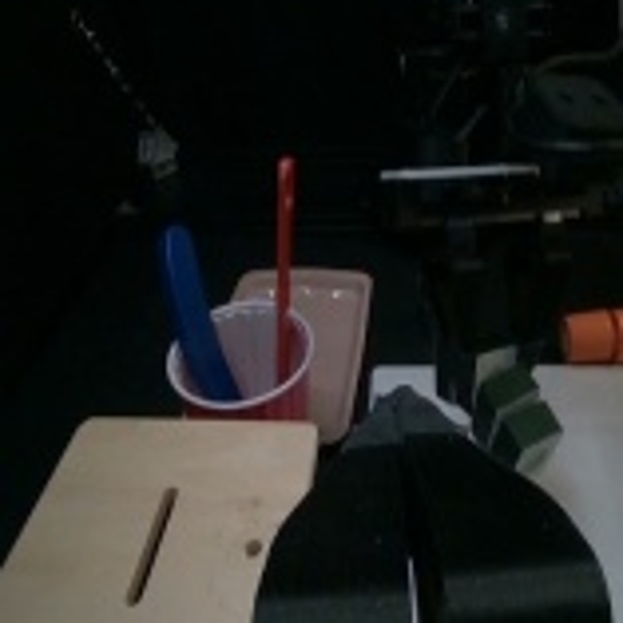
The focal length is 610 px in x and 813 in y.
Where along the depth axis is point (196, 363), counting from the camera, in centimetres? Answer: It's about 47.1 centimetres away.
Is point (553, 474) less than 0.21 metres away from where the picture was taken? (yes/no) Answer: no
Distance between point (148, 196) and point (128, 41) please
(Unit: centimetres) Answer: That's roughly 20.2 centimetres.
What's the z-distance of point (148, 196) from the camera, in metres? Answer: I'd say 0.999 metres.
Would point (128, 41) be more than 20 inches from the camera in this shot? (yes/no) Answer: yes
